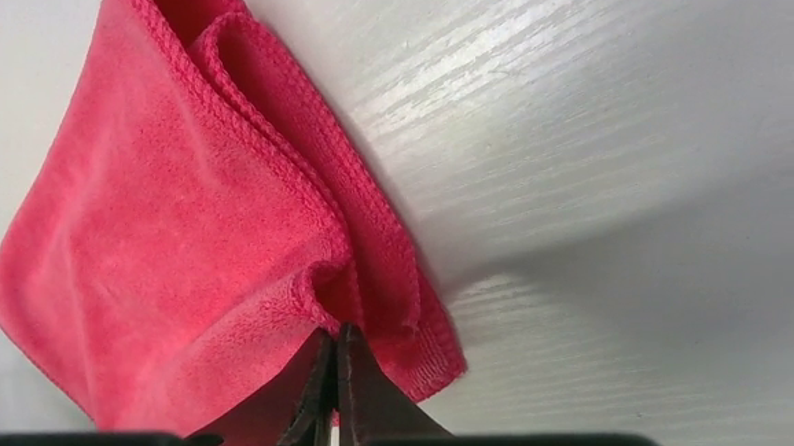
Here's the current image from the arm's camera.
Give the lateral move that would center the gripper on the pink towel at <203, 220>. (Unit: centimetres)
5.0 cm to the left
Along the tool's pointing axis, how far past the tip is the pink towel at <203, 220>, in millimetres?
~59 mm
